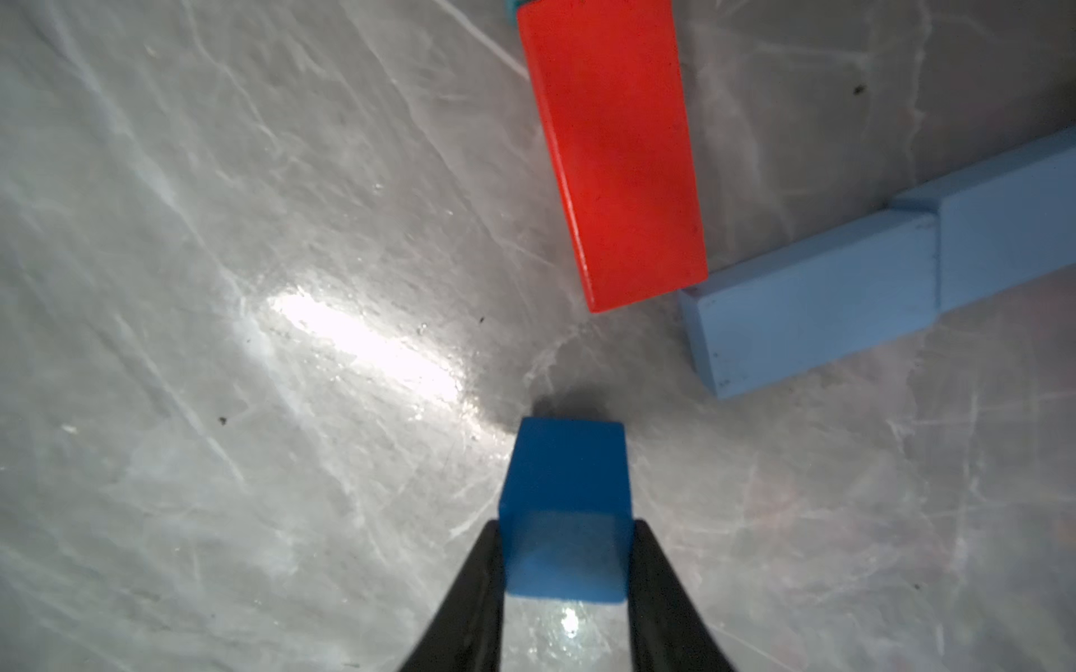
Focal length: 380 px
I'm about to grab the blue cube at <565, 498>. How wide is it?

Somewhere near 3.0 centimeters.

